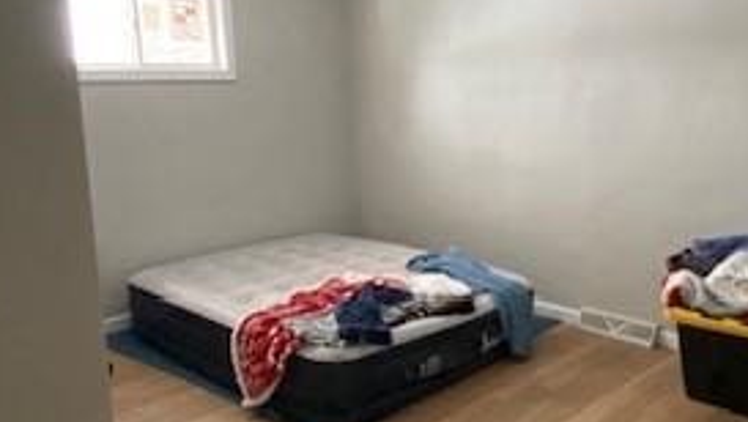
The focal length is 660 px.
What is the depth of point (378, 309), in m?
2.844
